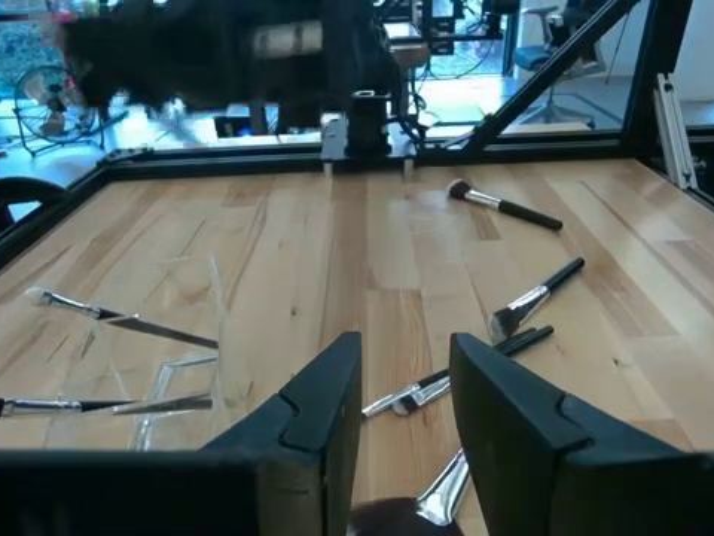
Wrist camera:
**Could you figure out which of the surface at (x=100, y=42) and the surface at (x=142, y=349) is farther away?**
The surface at (x=142, y=349).

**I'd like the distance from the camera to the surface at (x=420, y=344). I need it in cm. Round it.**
34 cm.

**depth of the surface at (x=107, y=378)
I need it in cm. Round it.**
33 cm.

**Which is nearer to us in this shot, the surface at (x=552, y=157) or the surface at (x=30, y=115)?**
The surface at (x=552, y=157).

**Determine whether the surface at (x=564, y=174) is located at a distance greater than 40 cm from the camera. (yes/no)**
Yes.

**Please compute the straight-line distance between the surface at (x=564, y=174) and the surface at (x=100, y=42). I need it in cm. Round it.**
53 cm.

